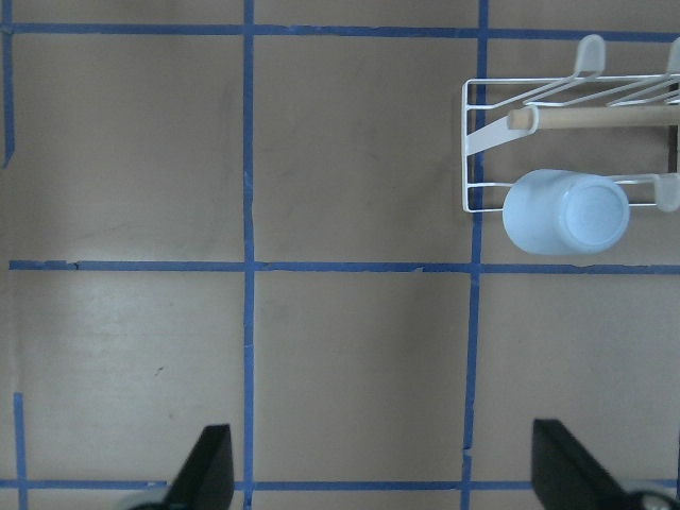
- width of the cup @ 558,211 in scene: 7 centimeters
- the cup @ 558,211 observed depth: 36 centimeters
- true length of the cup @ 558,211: 10 centimeters
